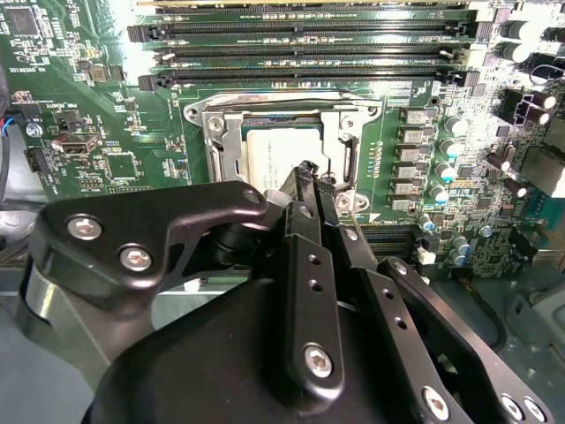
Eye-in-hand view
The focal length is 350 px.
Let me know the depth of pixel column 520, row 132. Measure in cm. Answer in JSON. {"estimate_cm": 18.8}
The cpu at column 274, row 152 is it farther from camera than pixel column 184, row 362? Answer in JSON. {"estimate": true}
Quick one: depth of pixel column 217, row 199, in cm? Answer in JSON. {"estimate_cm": 10.4}
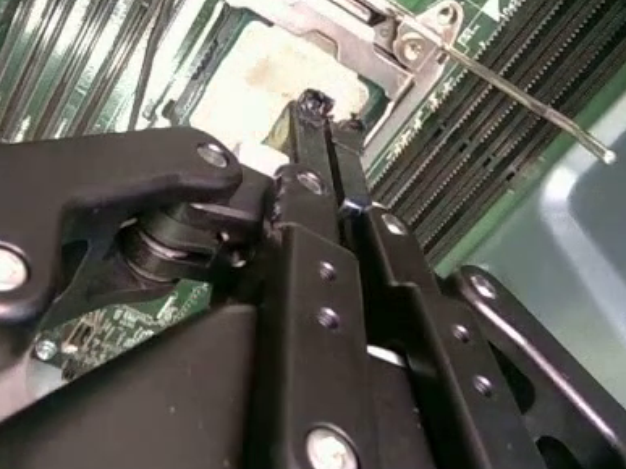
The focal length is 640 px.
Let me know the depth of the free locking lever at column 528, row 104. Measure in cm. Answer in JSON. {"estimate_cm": 14.4}
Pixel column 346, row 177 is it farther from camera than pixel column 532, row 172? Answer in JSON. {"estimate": false}
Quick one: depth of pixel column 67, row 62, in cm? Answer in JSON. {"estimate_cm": 17.6}
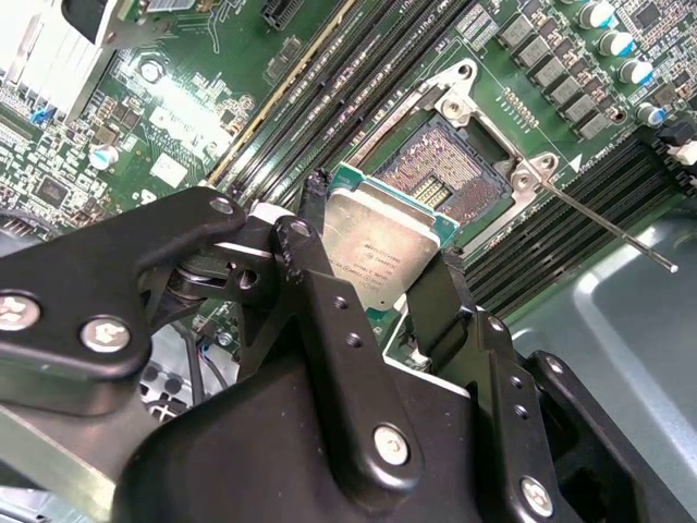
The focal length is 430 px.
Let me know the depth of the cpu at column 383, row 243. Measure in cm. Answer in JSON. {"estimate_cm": 14.6}
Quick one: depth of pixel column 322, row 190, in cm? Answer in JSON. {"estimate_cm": 14.1}
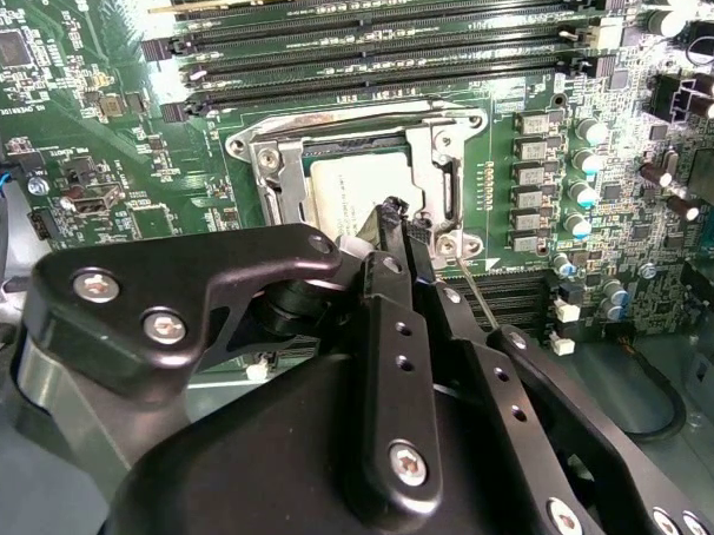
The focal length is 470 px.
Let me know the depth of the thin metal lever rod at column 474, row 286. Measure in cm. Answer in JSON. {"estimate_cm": 18.9}
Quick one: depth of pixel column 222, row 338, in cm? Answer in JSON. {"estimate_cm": 9.7}
